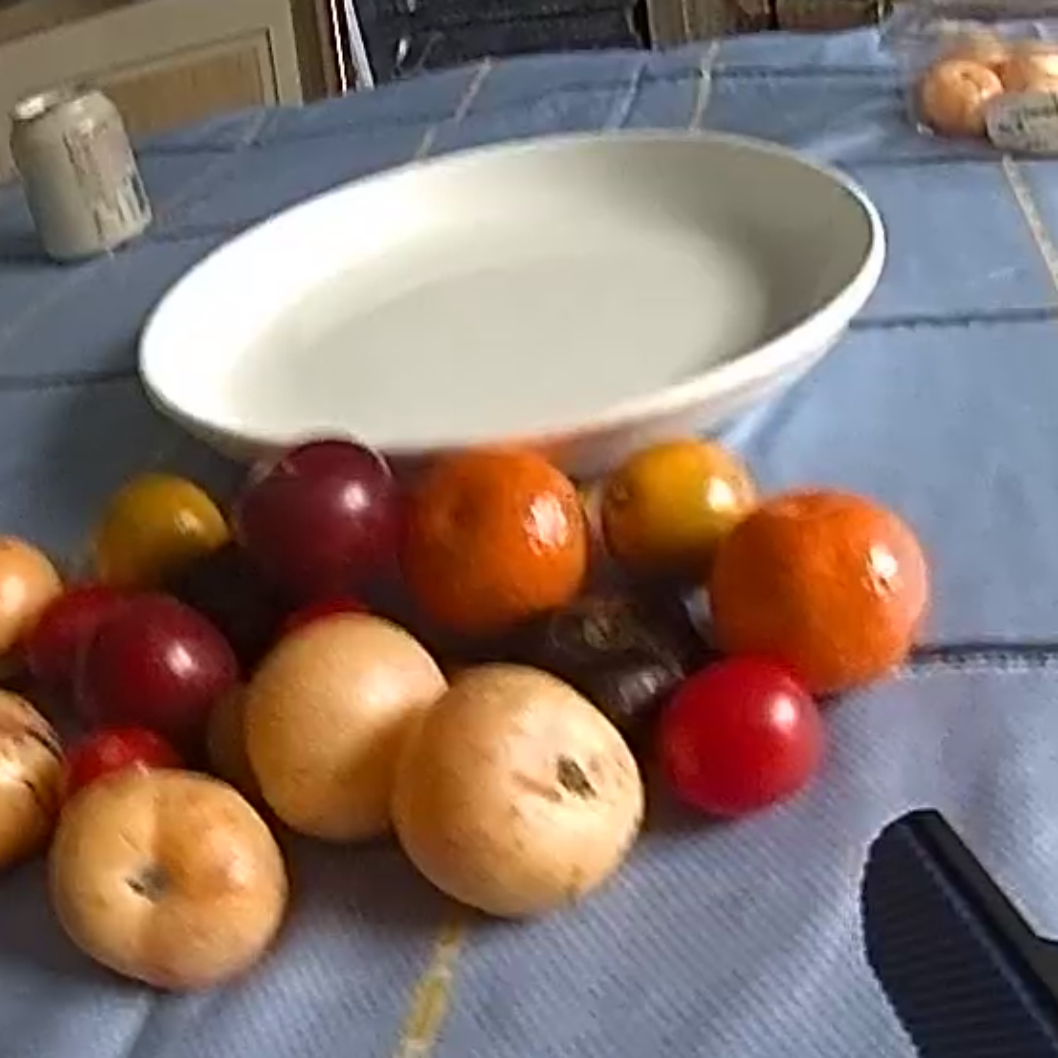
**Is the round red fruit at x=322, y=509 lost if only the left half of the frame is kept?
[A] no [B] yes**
[A] no

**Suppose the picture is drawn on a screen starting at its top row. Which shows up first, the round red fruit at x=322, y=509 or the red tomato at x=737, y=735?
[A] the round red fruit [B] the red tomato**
[A] the round red fruit

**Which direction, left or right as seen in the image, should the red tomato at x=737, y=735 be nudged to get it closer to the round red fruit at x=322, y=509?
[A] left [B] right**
[A] left

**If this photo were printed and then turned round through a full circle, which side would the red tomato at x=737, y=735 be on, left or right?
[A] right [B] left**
[A] right

